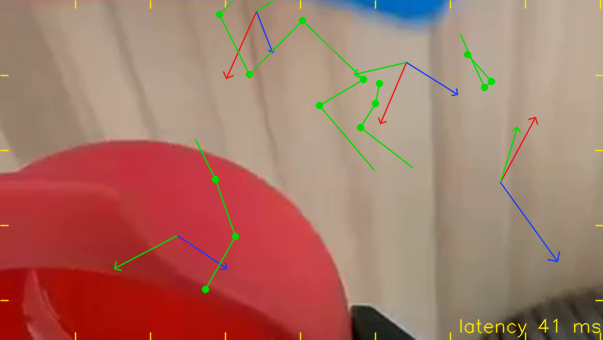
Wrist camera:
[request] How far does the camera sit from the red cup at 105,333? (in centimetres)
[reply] 12.0 cm
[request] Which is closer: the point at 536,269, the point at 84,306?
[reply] the point at 84,306
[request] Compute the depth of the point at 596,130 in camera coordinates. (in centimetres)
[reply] 21.0 cm
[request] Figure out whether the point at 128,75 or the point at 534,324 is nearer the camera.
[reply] the point at 128,75
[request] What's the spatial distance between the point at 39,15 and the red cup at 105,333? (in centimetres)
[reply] 10.7 cm
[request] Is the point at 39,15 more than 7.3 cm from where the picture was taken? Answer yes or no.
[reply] yes
